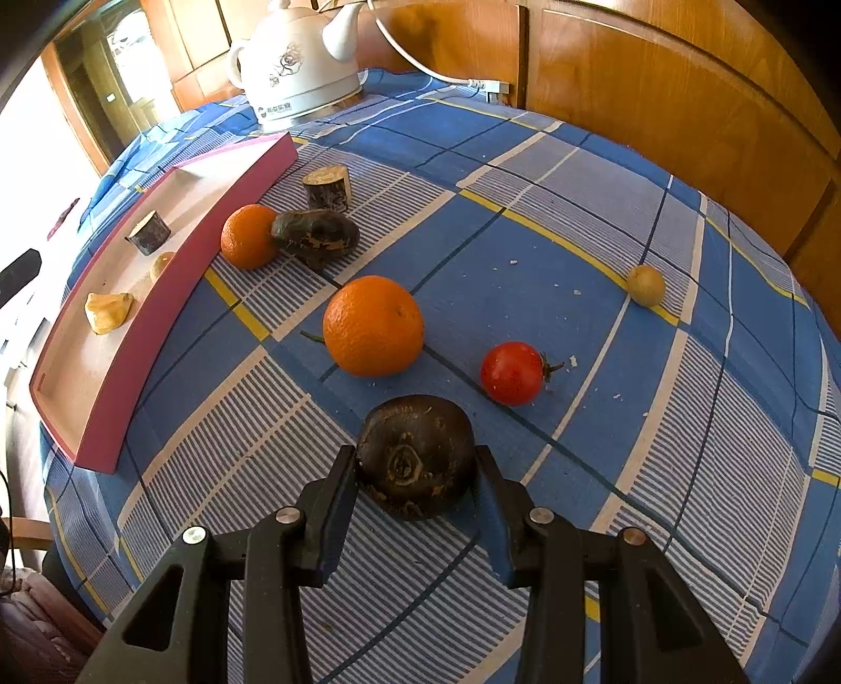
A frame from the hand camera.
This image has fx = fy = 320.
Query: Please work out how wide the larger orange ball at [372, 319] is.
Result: 4.0 cm
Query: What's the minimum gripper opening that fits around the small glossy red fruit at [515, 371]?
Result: 2.5 cm
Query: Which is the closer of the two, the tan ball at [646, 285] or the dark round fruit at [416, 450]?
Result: the dark round fruit
